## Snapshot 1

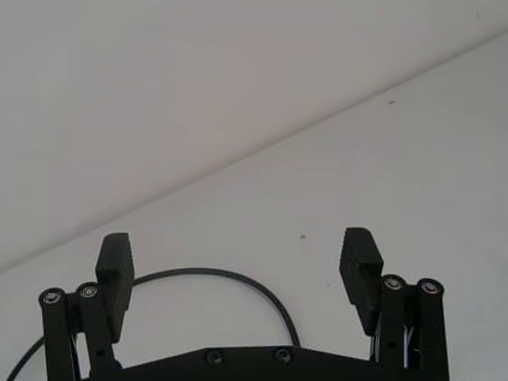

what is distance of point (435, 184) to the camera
Around 45.1 cm.
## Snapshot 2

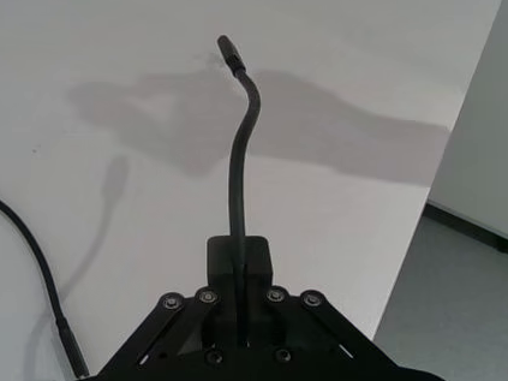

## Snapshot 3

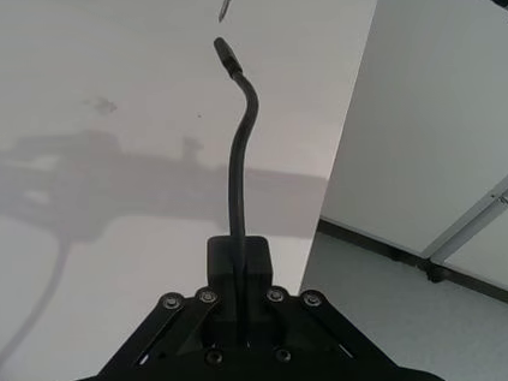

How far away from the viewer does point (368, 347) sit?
Around 13.0 cm.
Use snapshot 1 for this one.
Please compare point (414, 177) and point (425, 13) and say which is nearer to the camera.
Point (414, 177).
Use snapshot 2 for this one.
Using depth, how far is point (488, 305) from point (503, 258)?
Around 16.9 cm.
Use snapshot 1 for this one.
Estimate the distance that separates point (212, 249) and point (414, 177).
Around 20.7 cm.
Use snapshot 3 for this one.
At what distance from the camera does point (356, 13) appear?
Around 63.1 cm.
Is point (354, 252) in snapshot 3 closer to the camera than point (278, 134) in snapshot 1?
No.
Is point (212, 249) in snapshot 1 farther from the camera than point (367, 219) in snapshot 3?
No.
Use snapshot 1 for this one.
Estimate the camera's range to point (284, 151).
Around 57.5 cm.
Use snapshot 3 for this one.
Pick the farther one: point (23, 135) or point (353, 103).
Point (353, 103).
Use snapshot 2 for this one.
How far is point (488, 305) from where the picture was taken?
Around 130.5 cm.
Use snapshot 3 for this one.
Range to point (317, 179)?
Around 42.8 cm.
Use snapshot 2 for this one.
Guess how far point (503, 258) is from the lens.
Around 139.1 cm.
